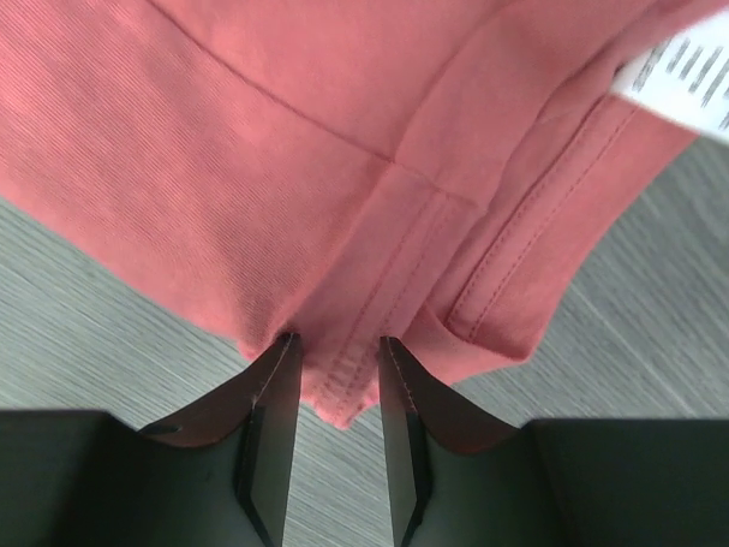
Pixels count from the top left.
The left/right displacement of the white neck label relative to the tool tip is 9 centimetres to the right.
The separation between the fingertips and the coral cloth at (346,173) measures 5 centimetres.
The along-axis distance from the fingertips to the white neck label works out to 3 centimetres.
